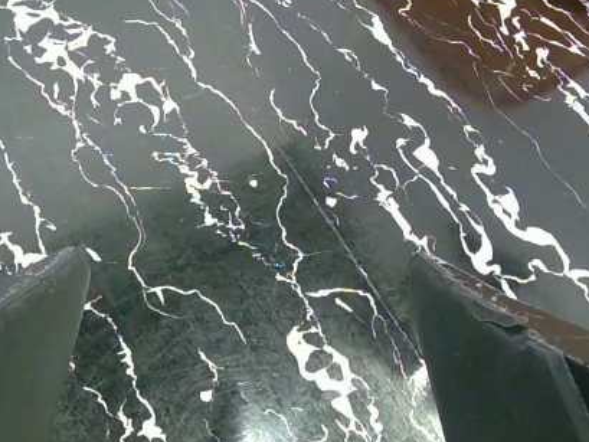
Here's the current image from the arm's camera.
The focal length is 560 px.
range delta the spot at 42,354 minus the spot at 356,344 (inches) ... -7.6
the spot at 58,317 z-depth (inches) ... 5.0
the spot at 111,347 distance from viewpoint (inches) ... 11.0
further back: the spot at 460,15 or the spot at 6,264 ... spot at 460,15
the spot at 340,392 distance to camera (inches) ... 11.8
